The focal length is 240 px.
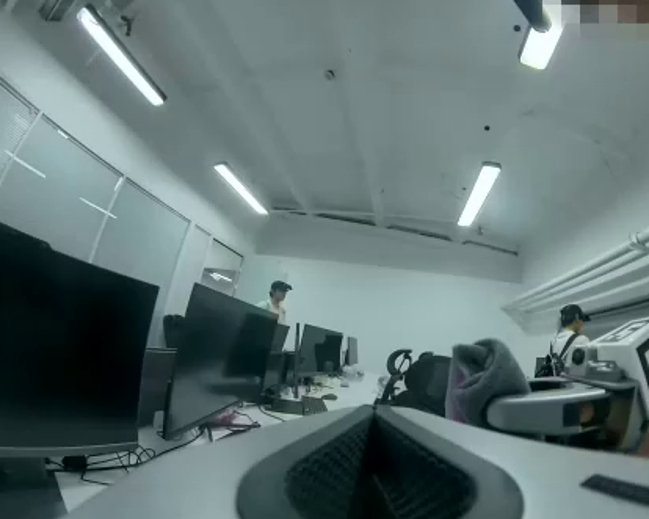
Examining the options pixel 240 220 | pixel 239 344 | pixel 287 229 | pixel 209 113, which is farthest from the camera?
pixel 287 229

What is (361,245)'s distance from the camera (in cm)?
441.9

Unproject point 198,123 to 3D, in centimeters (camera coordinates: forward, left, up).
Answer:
(314.8, 184.9, 197.7)

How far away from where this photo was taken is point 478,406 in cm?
13.6

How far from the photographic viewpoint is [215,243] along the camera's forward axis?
3951 millimetres

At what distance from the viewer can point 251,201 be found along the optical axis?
11.585 feet

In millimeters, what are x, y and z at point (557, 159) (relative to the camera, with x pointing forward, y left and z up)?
(1856, -2556, 1281)

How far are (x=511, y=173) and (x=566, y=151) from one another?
728 mm

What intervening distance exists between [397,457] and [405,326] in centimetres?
385.5

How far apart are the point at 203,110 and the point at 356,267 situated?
3378 millimetres

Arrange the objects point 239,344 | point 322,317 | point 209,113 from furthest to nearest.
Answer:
point 322,317 > point 209,113 > point 239,344

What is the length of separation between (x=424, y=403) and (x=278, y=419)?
640 millimetres

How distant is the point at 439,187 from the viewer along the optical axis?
3.134 meters

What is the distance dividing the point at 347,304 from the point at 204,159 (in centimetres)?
324.6

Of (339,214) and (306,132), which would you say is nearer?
(306,132)

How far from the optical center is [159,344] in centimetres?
291.7

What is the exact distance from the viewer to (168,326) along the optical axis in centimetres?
294.8

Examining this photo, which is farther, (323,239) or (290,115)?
(323,239)

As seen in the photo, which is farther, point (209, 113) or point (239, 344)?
point (209, 113)

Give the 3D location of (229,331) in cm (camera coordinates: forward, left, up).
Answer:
(67.1, 28.5, -20.5)

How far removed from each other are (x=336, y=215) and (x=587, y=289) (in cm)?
422.8

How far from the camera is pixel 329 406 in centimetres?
119.4

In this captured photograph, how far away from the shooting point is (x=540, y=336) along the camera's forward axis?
2.621 metres
